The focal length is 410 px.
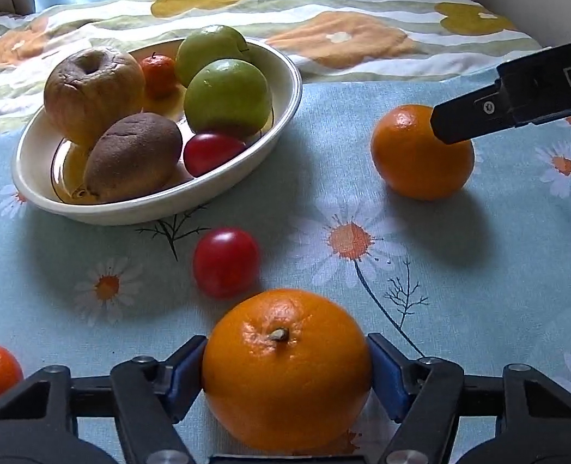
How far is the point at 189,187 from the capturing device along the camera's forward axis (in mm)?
188

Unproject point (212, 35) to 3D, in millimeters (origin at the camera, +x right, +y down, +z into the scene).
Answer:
(-52, -139, 261)

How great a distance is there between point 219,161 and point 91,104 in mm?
95

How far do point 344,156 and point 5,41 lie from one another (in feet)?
4.283

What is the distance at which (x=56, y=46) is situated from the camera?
0.876 m

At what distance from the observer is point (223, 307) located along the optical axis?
0.614 feet

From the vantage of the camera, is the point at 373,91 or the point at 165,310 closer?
the point at 165,310

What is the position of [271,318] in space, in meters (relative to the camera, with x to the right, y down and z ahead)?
(-0.004, 0.026, 0.123)

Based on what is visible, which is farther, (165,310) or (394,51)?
(394,51)

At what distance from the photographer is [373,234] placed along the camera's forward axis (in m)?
0.208

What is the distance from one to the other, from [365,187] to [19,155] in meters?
0.224

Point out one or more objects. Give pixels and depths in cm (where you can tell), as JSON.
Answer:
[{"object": "large orange", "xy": [286, 370], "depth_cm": 11.1}, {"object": "kiwi", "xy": [132, 157], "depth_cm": 20.5}, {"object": "loose red plum", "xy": [225, 260], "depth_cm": 17.6}, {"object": "cream oval bowl", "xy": [38, 184]}, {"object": "light blue daisy cloth", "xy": [538, 283], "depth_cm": 18.1}, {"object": "wrinkled apple", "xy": [92, 94], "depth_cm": 22.1}]

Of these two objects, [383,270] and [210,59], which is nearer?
[383,270]

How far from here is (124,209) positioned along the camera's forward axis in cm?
18.3

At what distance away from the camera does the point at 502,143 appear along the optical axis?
0.829 feet

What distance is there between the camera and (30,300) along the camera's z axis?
195 mm

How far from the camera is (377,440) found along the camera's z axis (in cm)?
14.3

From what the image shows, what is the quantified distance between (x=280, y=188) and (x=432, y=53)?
0.622 m
